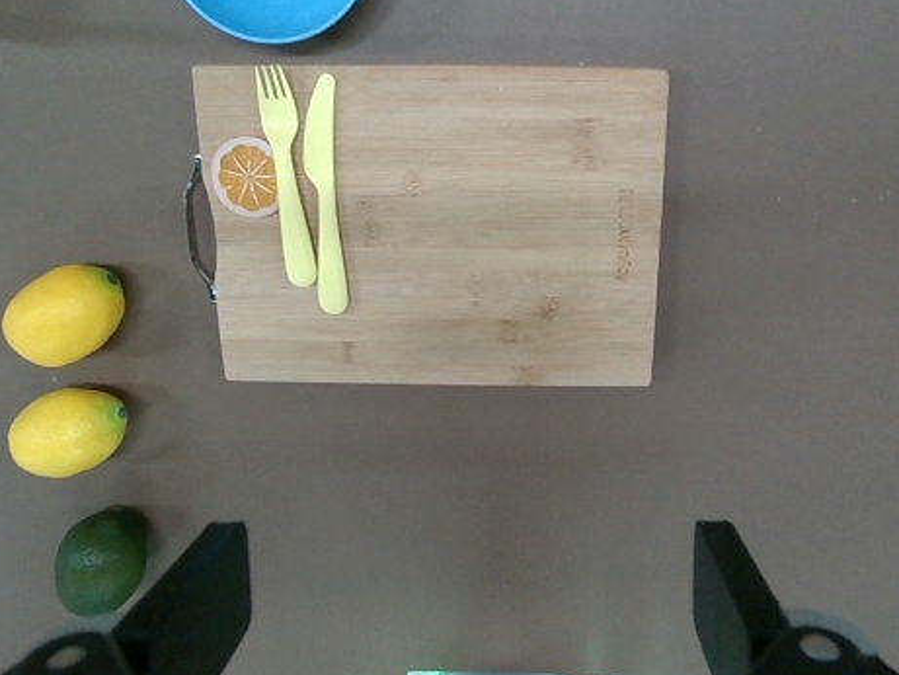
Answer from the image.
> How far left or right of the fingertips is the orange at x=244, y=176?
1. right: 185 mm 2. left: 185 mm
2
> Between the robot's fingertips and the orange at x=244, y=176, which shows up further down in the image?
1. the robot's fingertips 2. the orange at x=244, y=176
1
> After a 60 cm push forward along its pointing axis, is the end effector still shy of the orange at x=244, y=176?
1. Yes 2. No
2
